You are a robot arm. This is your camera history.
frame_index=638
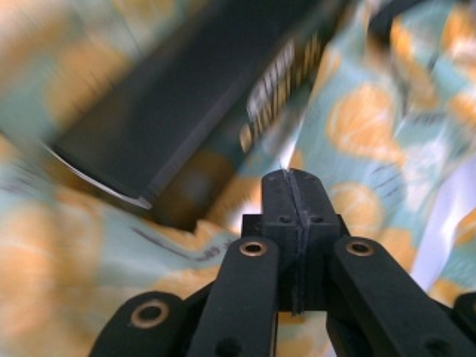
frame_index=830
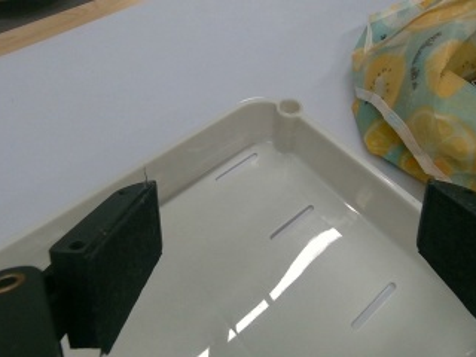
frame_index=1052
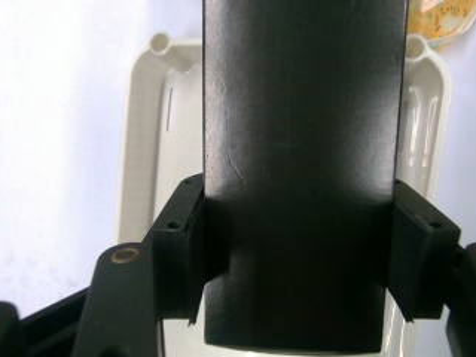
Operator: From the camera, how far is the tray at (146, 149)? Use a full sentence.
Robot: Relative to the camera, the tray at (146, 149) sits at a depth of 256 millimetres.
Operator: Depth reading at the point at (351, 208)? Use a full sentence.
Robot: From the lens, the point at (351, 208) is about 81 millimetres away.
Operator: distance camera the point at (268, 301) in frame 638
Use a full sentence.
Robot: The depth of the point at (268, 301) in frame 638 is 57 millimetres.
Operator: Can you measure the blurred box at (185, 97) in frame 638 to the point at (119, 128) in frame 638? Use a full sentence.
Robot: From the blurred box at (185, 97) in frame 638 to the point at (119, 128) in frame 638 it is 27 millimetres.
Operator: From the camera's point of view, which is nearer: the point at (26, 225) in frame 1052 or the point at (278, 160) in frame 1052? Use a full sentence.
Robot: Checking the point at (26, 225) in frame 1052 against the point at (278, 160) in frame 1052, the one with less depth is the point at (278, 160) in frame 1052.
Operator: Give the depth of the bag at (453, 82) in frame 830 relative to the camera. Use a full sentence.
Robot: In camera coordinates, the bag at (453, 82) in frame 830 has a depth of 160 millimetres.
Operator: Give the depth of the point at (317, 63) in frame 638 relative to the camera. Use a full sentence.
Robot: The z-distance from the camera to the point at (317, 63) in frame 638 is 187 millimetres.
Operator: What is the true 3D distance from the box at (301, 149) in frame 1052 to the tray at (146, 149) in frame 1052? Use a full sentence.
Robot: The real-world distance between the box at (301, 149) in frame 1052 and the tray at (146, 149) in frame 1052 is approximately 195 millimetres.
